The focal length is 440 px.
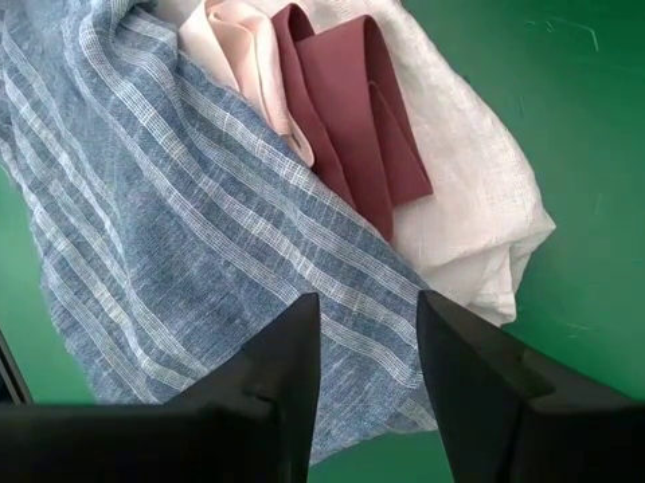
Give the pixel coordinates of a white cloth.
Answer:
(465,201)

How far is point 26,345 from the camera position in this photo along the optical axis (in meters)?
0.363

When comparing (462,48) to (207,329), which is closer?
(207,329)

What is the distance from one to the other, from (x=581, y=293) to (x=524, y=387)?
211 mm

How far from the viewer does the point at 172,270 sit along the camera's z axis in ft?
0.661

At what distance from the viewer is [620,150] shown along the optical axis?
23.3 centimetres

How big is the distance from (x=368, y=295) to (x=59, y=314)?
0.186 metres

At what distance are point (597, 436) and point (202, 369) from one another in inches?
7.15

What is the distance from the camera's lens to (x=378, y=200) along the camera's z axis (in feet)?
0.644

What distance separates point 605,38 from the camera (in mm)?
235

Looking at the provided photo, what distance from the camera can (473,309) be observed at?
0.230 metres

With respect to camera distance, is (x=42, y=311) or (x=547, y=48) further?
(x=42, y=311)

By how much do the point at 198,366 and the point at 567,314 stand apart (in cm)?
20.0

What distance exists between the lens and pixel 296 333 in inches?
3.09

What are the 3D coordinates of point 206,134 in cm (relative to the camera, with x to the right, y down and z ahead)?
(-5.1, -4.7, 19.1)

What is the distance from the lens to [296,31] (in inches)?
8.14

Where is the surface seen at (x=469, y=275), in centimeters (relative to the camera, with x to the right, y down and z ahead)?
(7.3, 1.7, 21.5)

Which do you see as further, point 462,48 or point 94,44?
point 462,48
